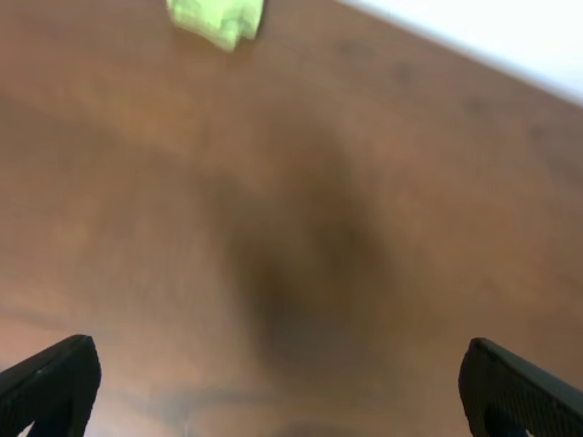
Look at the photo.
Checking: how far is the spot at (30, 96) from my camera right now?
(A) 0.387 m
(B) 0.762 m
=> (A) 0.387 m
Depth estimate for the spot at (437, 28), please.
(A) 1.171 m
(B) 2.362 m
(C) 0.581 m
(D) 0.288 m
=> (C) 0.581 m
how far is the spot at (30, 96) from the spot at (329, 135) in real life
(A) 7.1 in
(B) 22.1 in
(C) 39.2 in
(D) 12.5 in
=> (D) 12.5 in
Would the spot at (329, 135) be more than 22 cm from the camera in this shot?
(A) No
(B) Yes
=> (B) Yes
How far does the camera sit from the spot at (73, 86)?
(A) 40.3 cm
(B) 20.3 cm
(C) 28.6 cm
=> (A) 40.3 cm
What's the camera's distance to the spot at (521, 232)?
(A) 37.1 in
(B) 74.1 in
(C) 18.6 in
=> (C) 18.6 in
